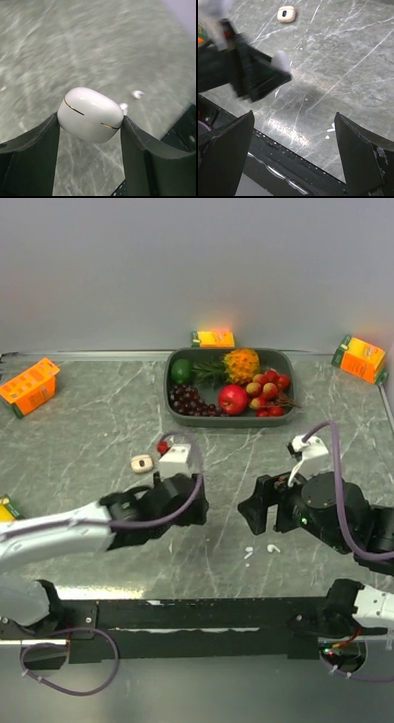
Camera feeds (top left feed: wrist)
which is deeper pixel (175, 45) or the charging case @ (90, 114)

pixel (175, 45)

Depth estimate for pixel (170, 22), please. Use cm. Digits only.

53.7

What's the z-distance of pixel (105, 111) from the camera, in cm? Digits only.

12.6

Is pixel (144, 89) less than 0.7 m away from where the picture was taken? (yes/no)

Yes.

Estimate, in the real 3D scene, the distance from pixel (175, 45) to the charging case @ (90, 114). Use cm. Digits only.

48.1

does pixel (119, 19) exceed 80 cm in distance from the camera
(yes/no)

No.

